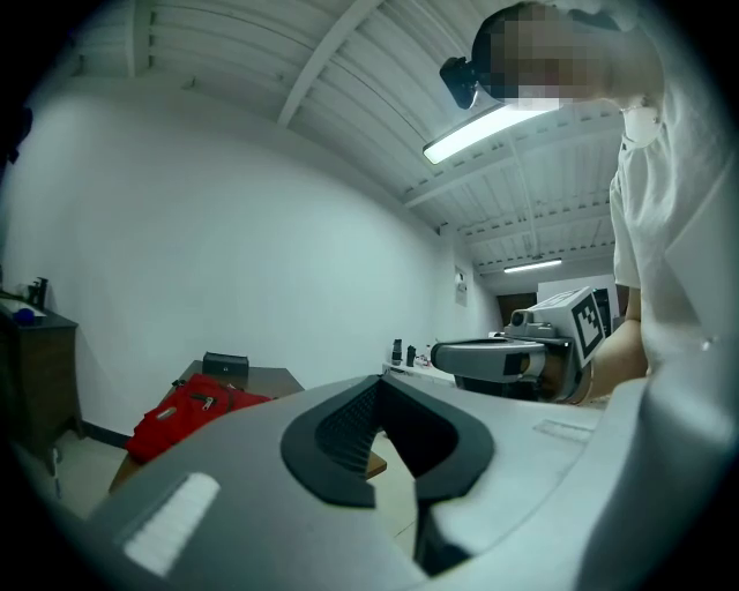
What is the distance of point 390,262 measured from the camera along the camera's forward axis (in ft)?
6.121

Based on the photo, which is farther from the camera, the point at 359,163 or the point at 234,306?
the point at 359,163

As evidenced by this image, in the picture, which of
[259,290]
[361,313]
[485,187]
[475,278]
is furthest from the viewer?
[475,278]

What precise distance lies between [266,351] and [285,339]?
0.506ft

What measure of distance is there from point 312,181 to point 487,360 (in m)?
1.689

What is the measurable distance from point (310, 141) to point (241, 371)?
6.442 ft

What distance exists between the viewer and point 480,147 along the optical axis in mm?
1290

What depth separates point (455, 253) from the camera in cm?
251.9

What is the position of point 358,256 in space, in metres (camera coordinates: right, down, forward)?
(-0.126, -0.340, 1.589)

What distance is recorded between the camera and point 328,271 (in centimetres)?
137.8

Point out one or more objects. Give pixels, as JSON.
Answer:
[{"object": "backpack", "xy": [189, 410]}]

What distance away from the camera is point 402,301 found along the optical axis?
6.365 feet

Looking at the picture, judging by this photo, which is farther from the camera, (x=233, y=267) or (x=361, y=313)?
(x=361, y=313)

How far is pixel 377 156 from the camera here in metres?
1.609

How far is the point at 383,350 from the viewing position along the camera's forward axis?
170.4 cm

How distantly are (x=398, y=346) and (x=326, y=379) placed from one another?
28.44 inches

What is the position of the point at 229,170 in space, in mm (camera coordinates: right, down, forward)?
(-1026, -888, 884)

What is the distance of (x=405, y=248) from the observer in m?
2.063
